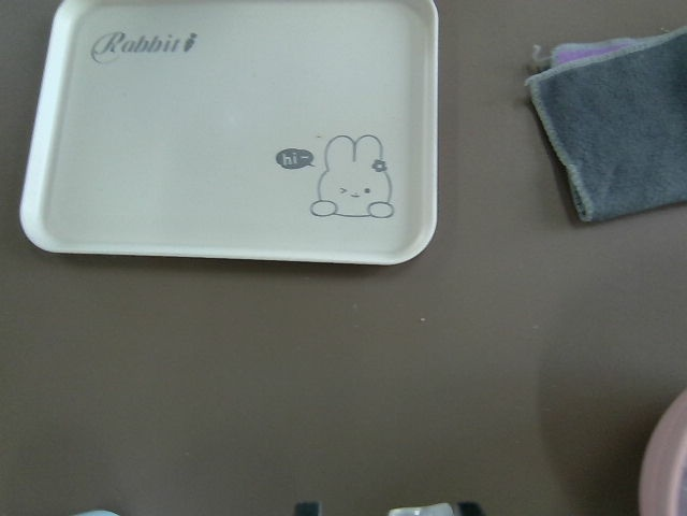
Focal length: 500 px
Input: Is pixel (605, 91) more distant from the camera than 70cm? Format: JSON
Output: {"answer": false}
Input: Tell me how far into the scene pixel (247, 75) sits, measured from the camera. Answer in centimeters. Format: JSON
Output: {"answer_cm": 38.6}
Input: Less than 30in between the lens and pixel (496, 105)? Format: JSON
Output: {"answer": true}
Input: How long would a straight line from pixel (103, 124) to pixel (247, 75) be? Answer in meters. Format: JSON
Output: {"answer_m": 0.120}
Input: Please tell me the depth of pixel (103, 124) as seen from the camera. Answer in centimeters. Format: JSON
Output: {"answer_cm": 39.0}
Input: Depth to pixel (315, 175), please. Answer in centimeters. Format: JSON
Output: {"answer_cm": 36.6}
